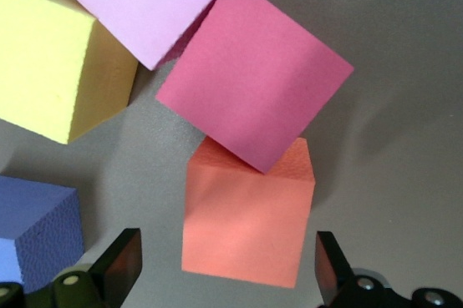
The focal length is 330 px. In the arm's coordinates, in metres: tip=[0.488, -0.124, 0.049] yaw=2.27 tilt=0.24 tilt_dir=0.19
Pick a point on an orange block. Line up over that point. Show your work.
Orange block: at (246, 224)
Where the gripper would land: (228, 250)
Error right in the image ≈ 0.009 m
Error up in the image ≈ 0.017 m
Image right, in the arm's axes = (cos(yaw), sin(yaw)) = (cos(2.27), sin(2.27)) = (-0.644, 0.765)
Image up, in the arm's axes = (-sin(yaw), cos(yaw)) = (-0.765, -0.644)
Move = error right × image right + error up × image up = 0.009 × (-0.644, 0.765) + 0.017 × (-0.765, -0.644) = (-0.019, -0.004) m
Target = tip + move = (0.488, -0.124) + (-0.019, -0.004) = (0.469, -0.128) m
Distance to move = √((-0.019)² + (-0.004)²) = 0.019 m
Already lined up (within 0.02 m)? 0.019 < 0.02, so yes
